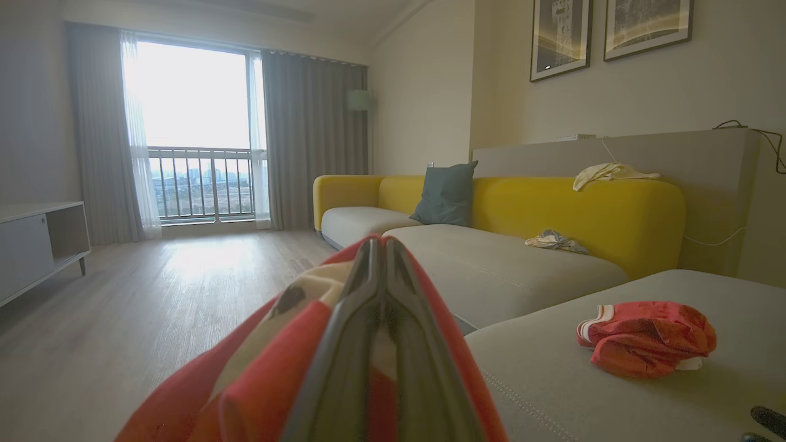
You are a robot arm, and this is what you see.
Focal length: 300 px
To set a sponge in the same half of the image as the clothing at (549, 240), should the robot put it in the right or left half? right
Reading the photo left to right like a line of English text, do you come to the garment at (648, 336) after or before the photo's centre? after
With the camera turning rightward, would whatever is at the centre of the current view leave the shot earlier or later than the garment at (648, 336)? earlier
